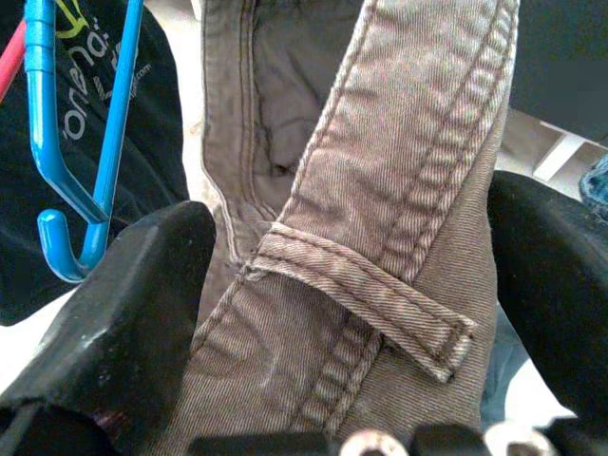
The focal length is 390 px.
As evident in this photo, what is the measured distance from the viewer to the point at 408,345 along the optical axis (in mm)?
76

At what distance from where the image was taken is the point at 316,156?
3.63 inches

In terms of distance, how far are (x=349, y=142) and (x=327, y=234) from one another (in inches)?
0.91

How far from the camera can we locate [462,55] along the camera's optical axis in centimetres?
9.1

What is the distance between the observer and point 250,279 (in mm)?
88

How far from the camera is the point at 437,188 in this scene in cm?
8.7

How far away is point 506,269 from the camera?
0.086 metres

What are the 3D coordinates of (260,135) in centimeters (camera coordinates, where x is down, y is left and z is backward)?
(-4.0, 2.0, -17.1)

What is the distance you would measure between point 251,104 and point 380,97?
89 millimetres

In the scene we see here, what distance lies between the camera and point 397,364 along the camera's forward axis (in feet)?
0.262

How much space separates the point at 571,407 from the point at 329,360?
4.5 cm

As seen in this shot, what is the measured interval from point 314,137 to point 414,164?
25mm

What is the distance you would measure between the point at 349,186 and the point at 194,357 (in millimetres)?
52

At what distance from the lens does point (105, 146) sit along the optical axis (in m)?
0.166

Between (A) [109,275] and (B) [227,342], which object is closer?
(A) [109,275]

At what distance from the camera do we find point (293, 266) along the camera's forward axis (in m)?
0.085

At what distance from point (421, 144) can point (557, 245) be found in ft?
0.115

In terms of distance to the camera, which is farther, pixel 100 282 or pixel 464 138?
pixel 464 138

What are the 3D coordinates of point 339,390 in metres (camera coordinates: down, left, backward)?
(0.036, -0.007, -0.081)

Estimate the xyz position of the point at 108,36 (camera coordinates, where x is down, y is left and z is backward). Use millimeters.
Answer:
(-194, 204, -392)
